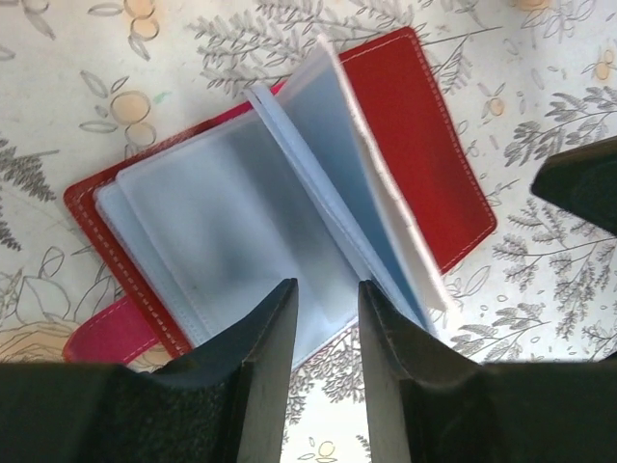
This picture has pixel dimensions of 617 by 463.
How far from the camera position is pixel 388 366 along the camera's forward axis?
0.074 meters

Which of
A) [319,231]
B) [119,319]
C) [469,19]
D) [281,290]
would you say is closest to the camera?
[281,290]

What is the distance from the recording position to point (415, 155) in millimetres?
193

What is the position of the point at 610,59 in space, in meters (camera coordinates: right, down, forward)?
(0.184, -0.105, 0.240)

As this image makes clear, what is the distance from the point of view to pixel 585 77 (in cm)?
23.3

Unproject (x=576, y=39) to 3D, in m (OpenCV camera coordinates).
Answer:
(0.156, -0.111, 0.229)

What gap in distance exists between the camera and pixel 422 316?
0.435 ft

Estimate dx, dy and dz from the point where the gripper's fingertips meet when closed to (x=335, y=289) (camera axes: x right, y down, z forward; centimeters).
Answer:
(0.4, 0.5, 2.8)

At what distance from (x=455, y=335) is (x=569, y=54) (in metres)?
0.173

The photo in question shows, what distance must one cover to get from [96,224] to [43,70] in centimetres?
5.3

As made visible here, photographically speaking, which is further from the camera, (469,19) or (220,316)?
(469,19)

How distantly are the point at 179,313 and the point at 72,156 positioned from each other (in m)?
0.066

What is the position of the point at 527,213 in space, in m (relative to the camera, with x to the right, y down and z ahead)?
(0.121, -0.010, 0.221)

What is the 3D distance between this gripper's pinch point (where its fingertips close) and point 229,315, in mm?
43

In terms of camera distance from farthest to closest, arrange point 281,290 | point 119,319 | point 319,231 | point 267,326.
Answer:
point 319,231
point 119,319
point 281,290
point 267,326

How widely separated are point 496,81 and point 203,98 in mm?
148

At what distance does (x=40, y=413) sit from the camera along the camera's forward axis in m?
0.032

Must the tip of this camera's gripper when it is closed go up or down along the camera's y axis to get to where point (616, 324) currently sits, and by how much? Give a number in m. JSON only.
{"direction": "down", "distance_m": 0.040}

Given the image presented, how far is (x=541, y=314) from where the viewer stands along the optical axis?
227 millimetres

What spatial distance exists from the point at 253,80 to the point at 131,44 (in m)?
0.044

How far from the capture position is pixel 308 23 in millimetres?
173

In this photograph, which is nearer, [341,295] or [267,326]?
[267,326]

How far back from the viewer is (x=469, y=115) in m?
0.204

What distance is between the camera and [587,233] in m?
0.238

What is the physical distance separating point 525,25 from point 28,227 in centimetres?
24.8

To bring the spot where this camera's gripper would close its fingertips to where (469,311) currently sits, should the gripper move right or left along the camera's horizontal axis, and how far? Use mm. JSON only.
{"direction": "right", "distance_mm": 76}

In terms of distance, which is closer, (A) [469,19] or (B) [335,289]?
(B) [335,289]
